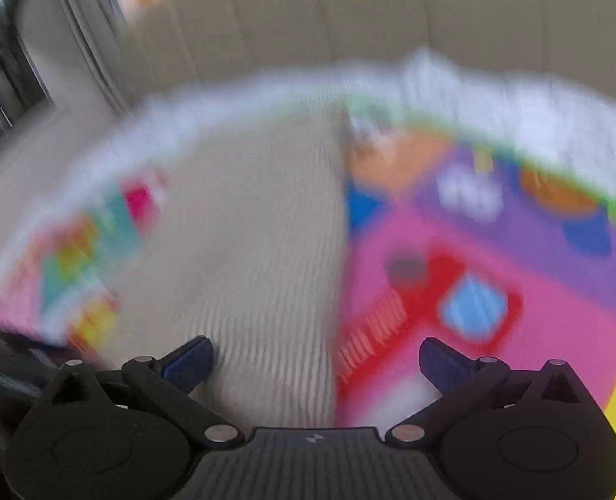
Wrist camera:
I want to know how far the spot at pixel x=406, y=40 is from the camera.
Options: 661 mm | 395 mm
395 mm
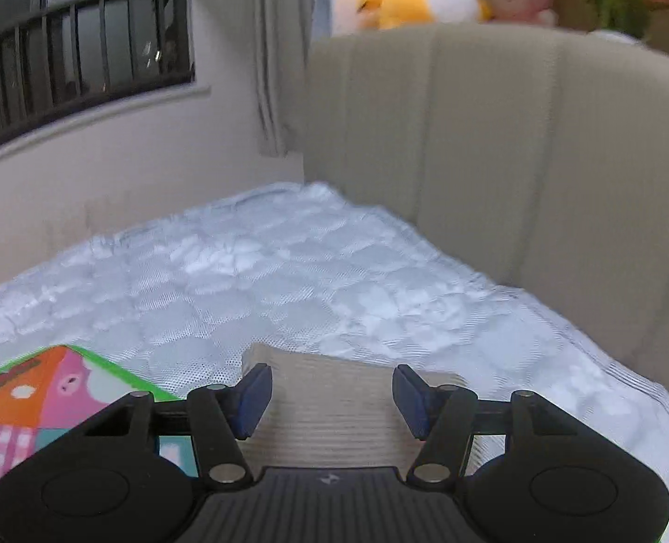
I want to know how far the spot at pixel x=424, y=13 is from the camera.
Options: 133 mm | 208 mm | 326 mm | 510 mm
510 mm
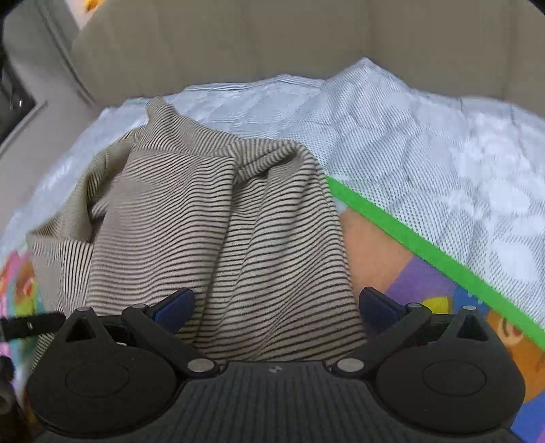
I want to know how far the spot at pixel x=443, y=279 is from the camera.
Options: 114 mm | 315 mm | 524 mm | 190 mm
114 mm
